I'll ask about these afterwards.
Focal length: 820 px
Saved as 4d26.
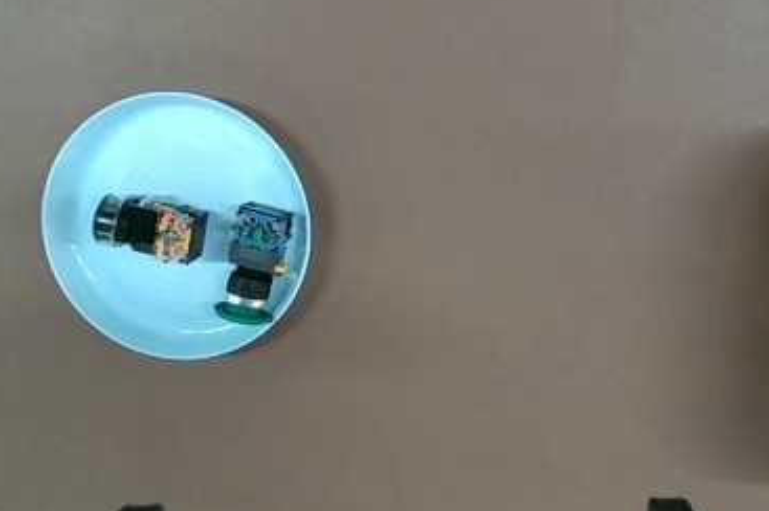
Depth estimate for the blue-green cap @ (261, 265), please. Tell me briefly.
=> The depth of the blue-green cap @ (261, 265) is 53.8 cm.
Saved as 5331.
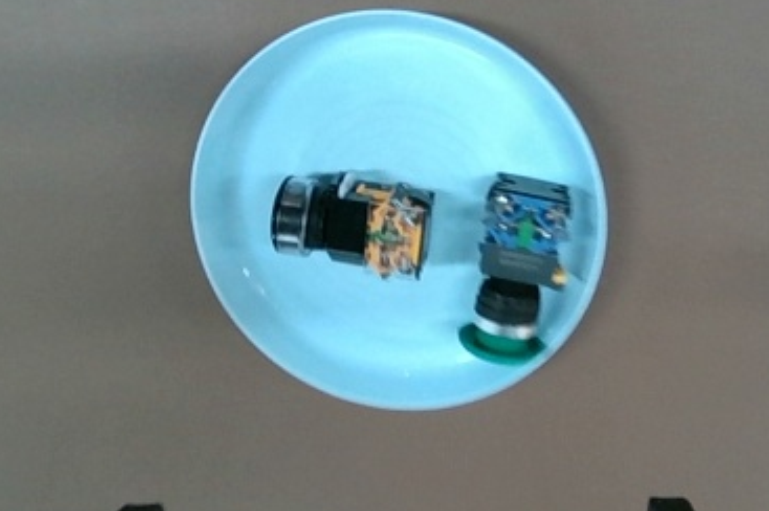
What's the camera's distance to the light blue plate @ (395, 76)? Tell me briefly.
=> The light blue plate @ (395, 76) has a depth from the camera of 35.3 cm.
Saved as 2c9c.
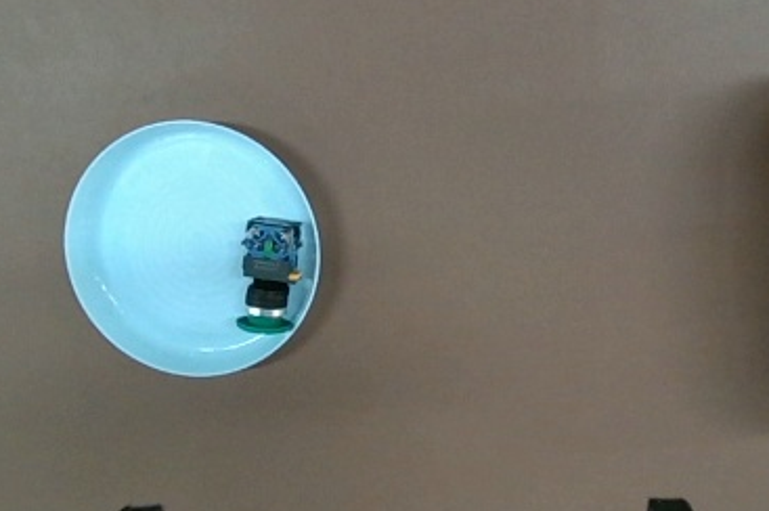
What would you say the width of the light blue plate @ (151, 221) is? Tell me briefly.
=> The width of the light blue plate @ (151, 221) is 18.7 cm.
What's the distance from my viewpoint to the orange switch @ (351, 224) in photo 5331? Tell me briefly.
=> The depth of the orange switch @ (351, 224) in photo 5331 is 34.8 cm.
